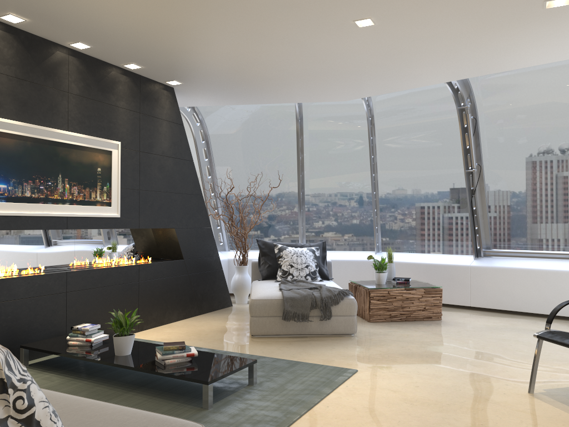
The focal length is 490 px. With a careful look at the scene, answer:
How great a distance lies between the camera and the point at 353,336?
530cm

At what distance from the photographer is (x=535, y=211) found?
6.71 meters

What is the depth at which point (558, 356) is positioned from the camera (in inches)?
178

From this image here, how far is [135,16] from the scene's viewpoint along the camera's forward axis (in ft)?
13.2

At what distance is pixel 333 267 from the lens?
800 centimetres

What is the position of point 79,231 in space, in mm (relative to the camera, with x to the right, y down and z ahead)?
(-2189, 187, 5267)

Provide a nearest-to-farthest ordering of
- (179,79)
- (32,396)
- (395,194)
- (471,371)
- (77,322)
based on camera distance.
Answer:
(32,396) → (471,371) → (77,322) → (179,79) → (395,194)

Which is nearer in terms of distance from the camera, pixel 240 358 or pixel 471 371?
pixel 240 358

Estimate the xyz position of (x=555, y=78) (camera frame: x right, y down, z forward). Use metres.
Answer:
(3.33, -1.66, 6.05)

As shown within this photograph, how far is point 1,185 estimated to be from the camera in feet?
13.4

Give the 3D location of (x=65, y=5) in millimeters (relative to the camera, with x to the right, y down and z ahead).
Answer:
(-1698, -1608, 3818)

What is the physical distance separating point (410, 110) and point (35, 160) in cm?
518

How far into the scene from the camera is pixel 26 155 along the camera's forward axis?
4305 mm

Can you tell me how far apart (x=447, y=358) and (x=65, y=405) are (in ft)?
11.1

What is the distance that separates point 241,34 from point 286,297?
2.64 metres

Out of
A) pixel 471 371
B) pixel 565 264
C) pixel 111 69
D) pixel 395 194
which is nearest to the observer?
pixel 471 371

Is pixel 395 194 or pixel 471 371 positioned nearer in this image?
pixel 471 371

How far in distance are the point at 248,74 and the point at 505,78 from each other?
132 inches

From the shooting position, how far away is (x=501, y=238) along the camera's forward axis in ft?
23.3

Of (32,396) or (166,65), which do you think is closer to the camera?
(32,396)

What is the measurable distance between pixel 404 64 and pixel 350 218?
3.53 meters

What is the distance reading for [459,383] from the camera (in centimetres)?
374

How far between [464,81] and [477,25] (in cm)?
249
